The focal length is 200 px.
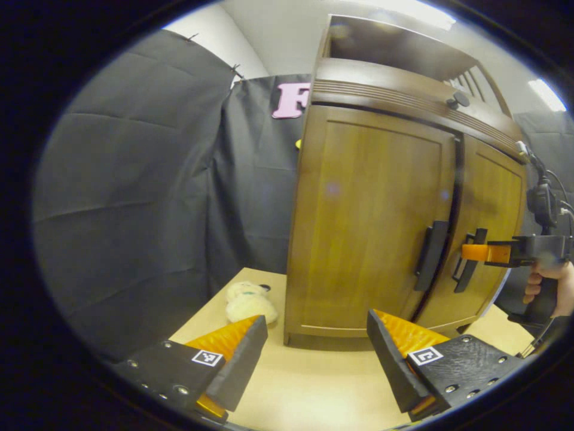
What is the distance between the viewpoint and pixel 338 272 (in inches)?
11.16

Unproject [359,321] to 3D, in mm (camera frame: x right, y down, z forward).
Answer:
(135, 234, 300)

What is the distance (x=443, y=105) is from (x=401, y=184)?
0.194 meters

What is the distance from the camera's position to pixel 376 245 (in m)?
0.264

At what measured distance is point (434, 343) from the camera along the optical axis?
5.7 cm

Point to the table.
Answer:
(311, 389)

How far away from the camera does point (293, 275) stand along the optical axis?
29.7cm

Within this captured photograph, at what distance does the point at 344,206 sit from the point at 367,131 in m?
0.131

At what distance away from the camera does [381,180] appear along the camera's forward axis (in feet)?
0.797

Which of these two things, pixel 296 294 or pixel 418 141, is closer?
pixel 418 141

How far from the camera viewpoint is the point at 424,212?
0.786 feet

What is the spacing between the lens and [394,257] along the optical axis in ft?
0.865

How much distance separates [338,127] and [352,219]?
0.506 feet

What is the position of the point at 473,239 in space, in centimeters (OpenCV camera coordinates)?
(31.5, 4.5, 20.8)

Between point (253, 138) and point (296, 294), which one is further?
point (253, 138)

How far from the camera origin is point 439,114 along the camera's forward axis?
19.3cm

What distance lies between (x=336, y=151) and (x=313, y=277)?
22.2cm

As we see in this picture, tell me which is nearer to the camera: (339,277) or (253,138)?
(339,277)
